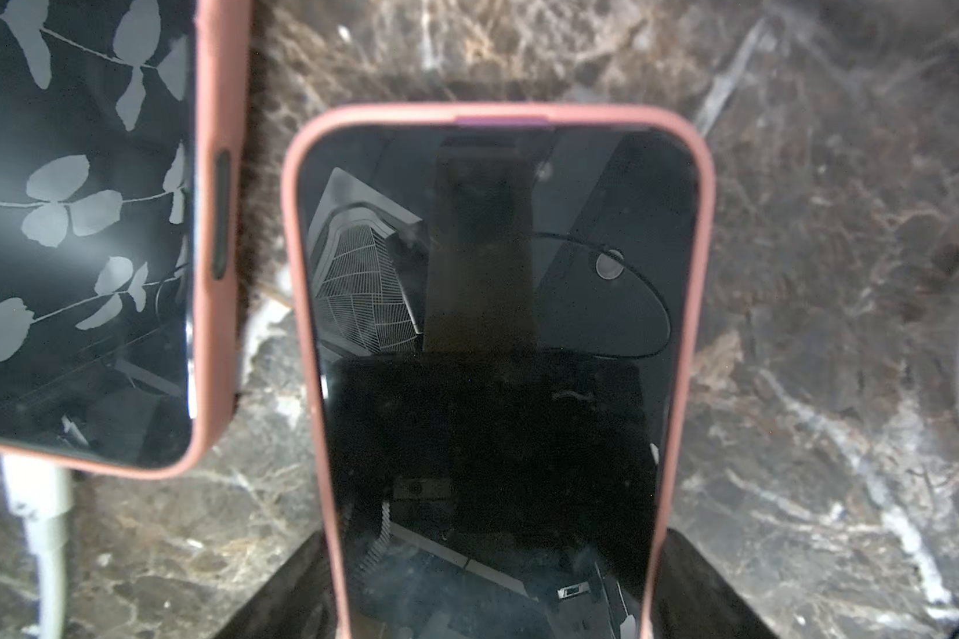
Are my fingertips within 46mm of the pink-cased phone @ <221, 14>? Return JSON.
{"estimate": false}
